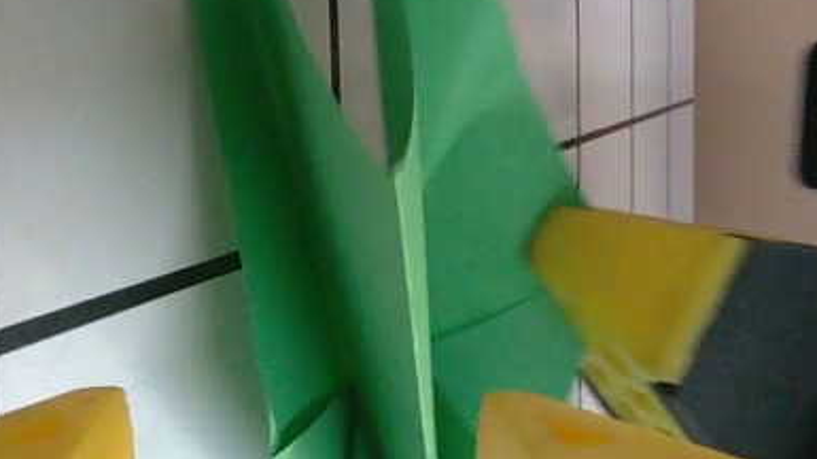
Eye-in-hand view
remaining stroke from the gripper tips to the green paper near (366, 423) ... 6.3 centimetres
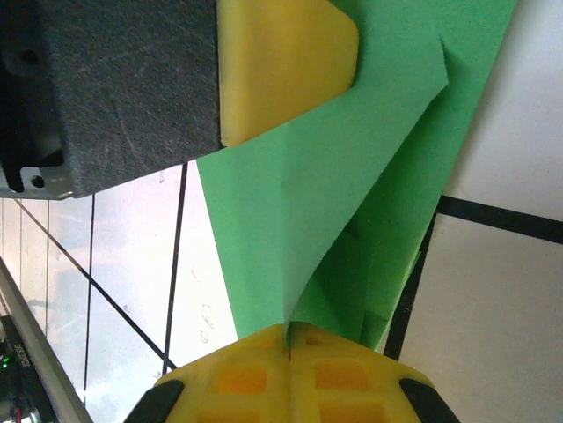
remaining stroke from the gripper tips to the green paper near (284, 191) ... 2.9 centimetres
